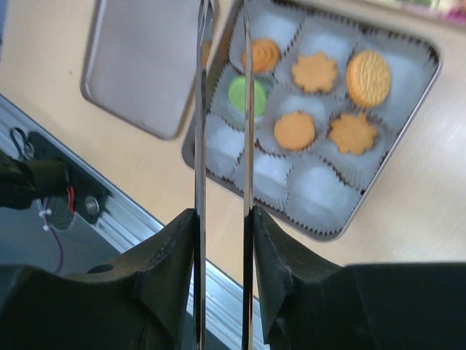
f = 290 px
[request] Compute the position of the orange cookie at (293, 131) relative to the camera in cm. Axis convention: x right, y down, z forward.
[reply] (6.1, -4.6, 29.4)
